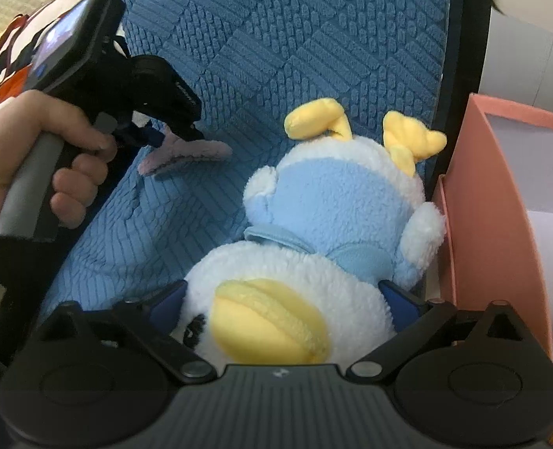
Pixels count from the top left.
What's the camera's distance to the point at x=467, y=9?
10.9 centimeters
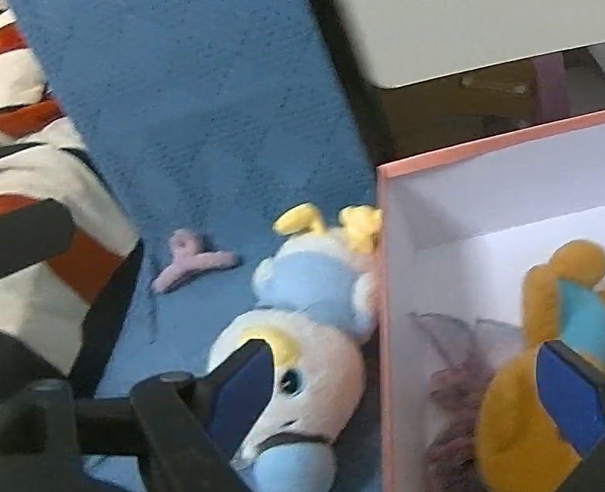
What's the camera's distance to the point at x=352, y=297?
46.6 centimeters
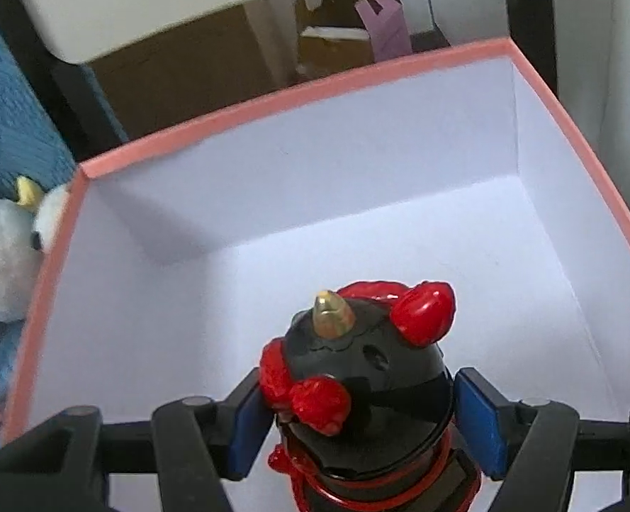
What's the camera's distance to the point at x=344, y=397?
10.5 centimeters
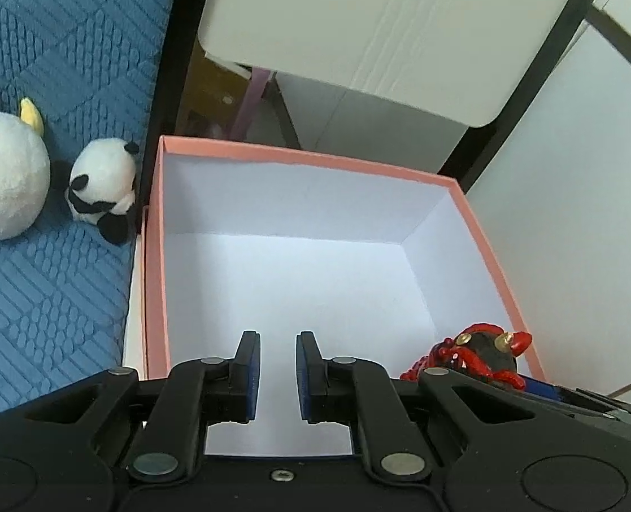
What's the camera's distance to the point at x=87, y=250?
34.8 centimeters
